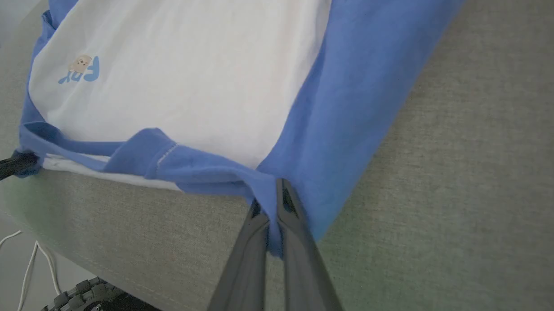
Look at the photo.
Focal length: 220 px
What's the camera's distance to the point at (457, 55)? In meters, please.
0.12 m, roughly.

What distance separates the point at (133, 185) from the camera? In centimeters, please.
I'd say 17 cm.

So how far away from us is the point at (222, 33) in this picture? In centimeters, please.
17 cm from the camera.

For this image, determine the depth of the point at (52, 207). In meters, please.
About 0.20 m.

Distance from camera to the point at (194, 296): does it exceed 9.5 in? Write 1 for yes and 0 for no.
0

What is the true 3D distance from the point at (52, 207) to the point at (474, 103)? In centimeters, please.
They're about 33 cm apart.

